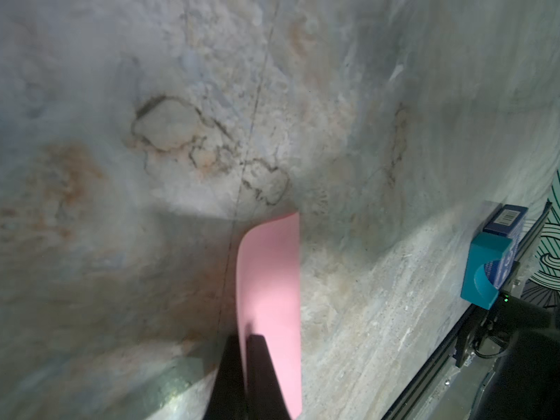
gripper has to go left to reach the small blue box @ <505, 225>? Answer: no
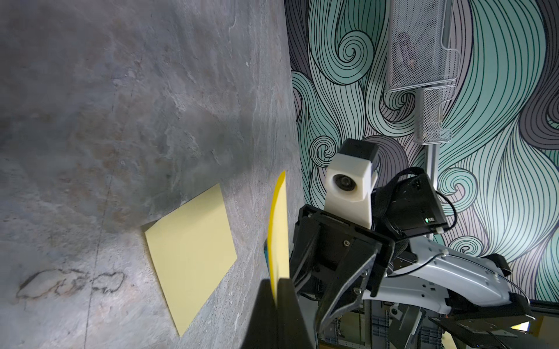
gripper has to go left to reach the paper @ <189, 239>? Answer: yes
